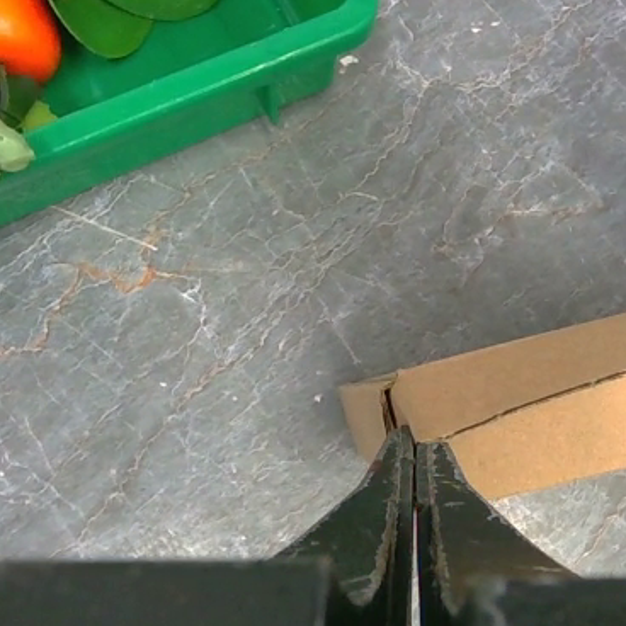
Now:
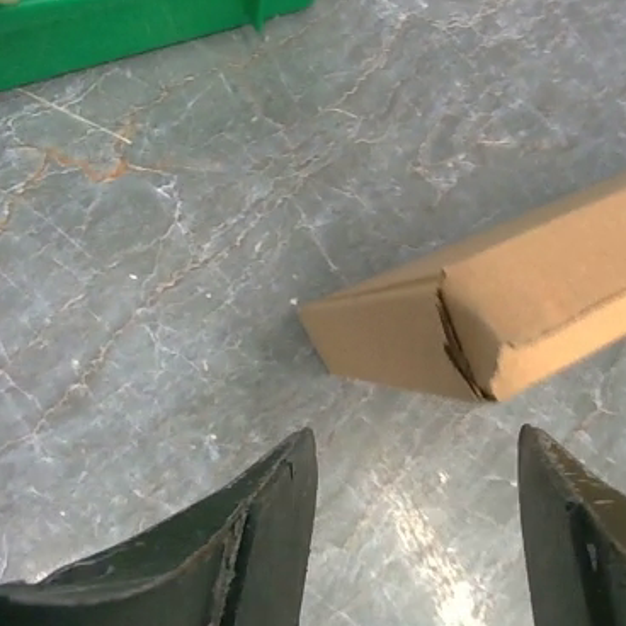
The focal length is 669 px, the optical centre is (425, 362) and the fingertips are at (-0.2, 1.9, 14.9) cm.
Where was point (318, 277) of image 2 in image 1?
[342, 372]
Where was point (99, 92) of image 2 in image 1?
[126, 201]
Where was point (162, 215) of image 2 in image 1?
[188, 320]
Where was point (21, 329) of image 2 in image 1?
[63, 442]
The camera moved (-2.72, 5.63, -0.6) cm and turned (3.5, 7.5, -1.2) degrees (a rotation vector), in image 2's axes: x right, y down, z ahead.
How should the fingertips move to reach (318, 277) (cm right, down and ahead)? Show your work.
Match in image 1: (342, 372)
Lens distortion: small
With the camera's turn undone = (342, 372) rotated by (-3.5, -7.5, 1.2) degrees = (250, 411)
Shift in y = 411 - 277 = 134 px
Pixels from centre = 411 - 362 = 49 px
Depth = (focal length · move down - pixels from centre · move ahead) / shift = (669 · 5.63 - 49 · (-0.6)) / 134 = (3766.47 - (-29.4)) / 134 = 3795.87 / 134 = 28.3 cm
Right of the camera = (x - centre x) · depth / focal length = (318 - 425) · 28.3 / 669 = -4.5 cm
Down from the camera = (y - centre y) · depth / focal length = (277 - 362) · 28.3 / 669 = -3.6 cm
Offset = (right, down, depth) - fingertips = (-4.5, -3.6, 28.3) - (-0.2, 1.9, 14.9) = (-4.3, -5.5, 13.4) cm
Is that point where the fingertips would close? no
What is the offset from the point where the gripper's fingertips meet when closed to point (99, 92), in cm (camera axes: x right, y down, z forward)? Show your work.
Match in image 1: (126, 201)
Lens distortion: small
With the camera's turn undone = (126, 201) rotated by (-3.5, -7.5, 1.2) degrees = (22, 226)
Shift in y = 226 - 92 = 134 px
Pixels from centre = 226 - 362 = -136 px
Depth = (focal length · move down - pixels from centre · move ahead) / shift = (669 · 5.63 - (-136) · (-0.6)) / 134 = (3766.47 - 81.6) / 134 = 3684.87 / 134 = 27.5 cm
Right of the camera ≈ -13.6 cm
Down from the camera ≈ -11.2 cm
Offset = (right, down, depth) - fingertips = (-13.6, -11.2, 27.5) - (-0.2, 1.9, 14.9) = (-13.4, -13.1, 12.6) cm
Is that point where the fingertips would close? no
